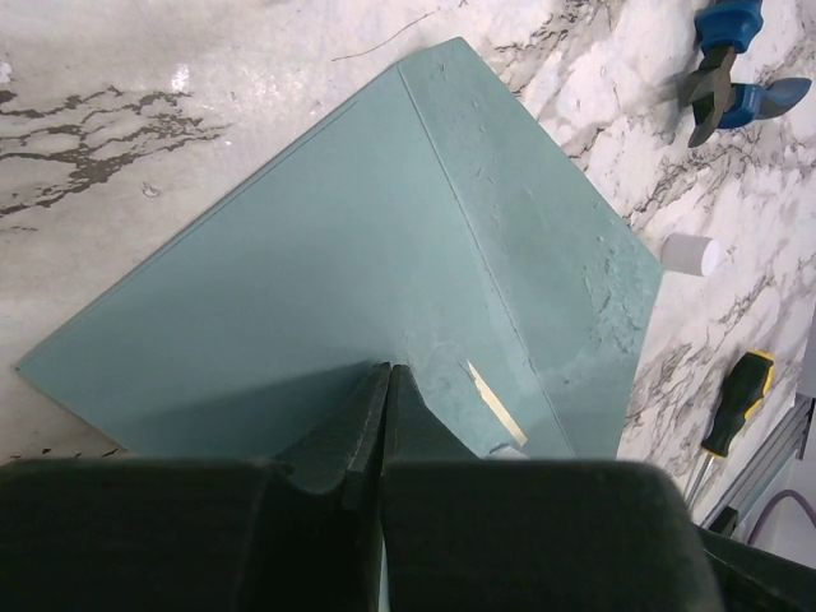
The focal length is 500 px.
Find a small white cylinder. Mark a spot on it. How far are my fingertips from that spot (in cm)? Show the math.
Where the fingertips would meet: pixel (389, 375), depth: about 14.9 cm
Small white cylinder: pixel (686, 254), depth: about 24.9 cm
Forward = object depth - fingertip depth = 24.9 - 14.9 = 10.0 cm
Right of the fingertips: about 14.5 cm
Down from the fingertips: about -4.8 cm
Distance = sqrt(forward^2 + right^2 + down^2) = sqrt(10.0^2 + 14.5^2 + (-4.8)^2) = 18.3 cm
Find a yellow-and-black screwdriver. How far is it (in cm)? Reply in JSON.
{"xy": [746, 385], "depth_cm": 36.3}
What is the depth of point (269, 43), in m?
0.110
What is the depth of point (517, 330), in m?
0.190
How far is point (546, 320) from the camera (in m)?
0.198
